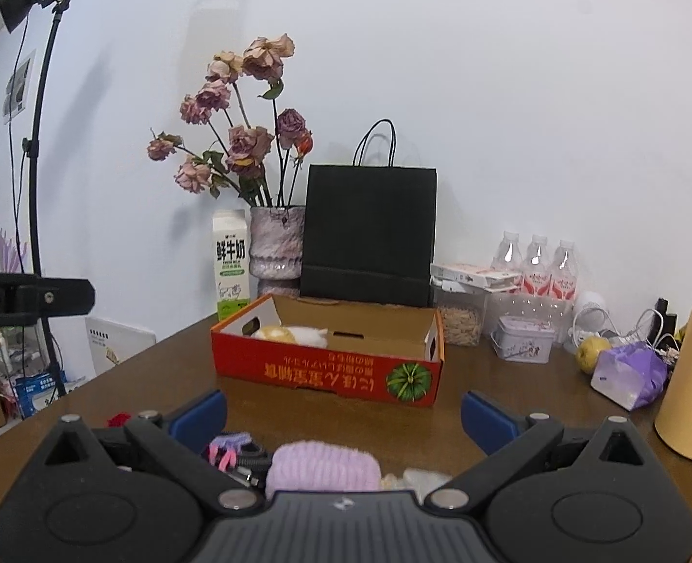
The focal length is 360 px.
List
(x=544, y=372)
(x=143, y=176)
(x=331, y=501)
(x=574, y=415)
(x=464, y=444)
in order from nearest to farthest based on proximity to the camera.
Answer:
(x=331, y=501) < (x=464, y=444) < (x=574, y=415) < (x=544, y=372) < (x=143, y=176)

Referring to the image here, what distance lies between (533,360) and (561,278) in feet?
0.588

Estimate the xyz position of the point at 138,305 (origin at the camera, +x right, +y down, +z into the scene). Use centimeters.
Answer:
(-67.4, 6.6, 103.3)

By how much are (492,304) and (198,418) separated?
66.2 centimetres

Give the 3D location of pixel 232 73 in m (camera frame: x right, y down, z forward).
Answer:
(-0.213, -0.400, 0.582)

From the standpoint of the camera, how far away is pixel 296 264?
0.727 m

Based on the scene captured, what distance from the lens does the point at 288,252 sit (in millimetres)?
719

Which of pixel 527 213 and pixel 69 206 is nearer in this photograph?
pixel 527 213

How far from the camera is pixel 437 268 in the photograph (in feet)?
2.165

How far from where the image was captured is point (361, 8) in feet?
2.194

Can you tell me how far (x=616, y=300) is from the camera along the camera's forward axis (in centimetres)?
64.1

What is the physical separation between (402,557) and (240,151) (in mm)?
652

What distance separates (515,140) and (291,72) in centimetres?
52.8

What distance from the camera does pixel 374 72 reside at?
0.700 meters

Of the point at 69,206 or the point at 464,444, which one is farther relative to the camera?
the point at 69,206

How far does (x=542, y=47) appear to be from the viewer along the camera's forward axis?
579mm

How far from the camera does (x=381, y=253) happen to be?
0.664 metres

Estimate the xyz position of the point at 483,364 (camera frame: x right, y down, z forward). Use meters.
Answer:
(0.239, 0.142, 0.585)

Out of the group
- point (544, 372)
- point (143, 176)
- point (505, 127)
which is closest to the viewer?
point (544, 372)

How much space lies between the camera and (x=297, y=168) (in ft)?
2.612

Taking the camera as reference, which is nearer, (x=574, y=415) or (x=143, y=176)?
(x=574, y=415)

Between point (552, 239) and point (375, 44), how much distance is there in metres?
0.572

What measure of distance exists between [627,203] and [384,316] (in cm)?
59.6
